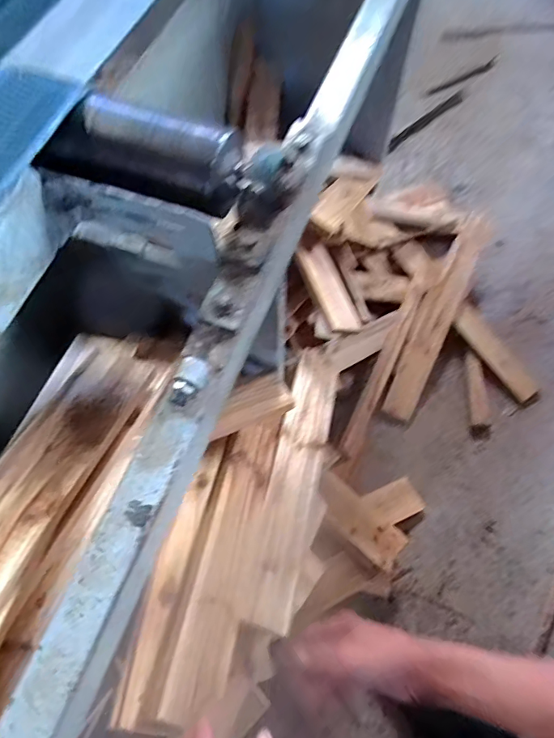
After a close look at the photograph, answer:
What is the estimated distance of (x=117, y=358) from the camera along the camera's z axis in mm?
555

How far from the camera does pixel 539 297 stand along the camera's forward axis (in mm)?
1295

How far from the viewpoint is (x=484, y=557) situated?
1057 millimetres

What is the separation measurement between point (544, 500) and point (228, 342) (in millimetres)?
1010

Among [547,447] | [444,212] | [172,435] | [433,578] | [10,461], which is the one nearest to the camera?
[172,435]

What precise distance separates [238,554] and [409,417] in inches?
26.14

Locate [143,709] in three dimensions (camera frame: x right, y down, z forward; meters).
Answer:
(-0.140, 0.358, 0.496)

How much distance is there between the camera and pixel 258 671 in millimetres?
654

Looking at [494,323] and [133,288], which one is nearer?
[133,288]

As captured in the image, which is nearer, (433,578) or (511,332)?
(433,578)

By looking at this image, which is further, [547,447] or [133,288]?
[547,447]

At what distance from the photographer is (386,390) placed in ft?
3.840

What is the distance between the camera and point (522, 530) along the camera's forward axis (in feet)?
3.557

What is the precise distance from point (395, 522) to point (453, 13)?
1534 mm

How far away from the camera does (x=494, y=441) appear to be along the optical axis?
1164 mm

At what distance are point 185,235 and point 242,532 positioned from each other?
0.425 metres

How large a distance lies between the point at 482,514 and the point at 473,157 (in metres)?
1.257

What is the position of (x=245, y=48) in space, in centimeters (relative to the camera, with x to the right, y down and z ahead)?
(-6.7, -66.6, 98.1)

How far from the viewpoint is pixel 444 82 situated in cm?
166.1

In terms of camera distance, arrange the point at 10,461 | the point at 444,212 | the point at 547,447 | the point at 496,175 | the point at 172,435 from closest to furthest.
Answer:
the point at 172,435, the point at 10,461, the point at 547,447, the point at 444,212, the point at 496,175

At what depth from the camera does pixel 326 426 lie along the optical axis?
850mm

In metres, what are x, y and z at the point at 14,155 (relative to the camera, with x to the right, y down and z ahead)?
(-0.216, -0.176, 0.389)

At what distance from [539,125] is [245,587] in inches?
61.30
